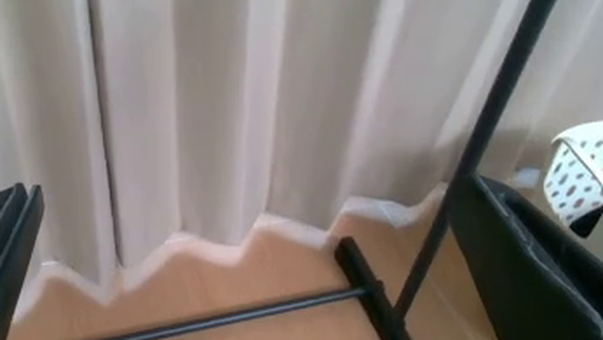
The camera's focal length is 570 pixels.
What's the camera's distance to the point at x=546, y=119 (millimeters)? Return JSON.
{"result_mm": 1211}

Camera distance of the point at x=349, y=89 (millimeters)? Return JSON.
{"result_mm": 929}

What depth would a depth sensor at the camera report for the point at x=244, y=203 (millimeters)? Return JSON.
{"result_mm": 1013}

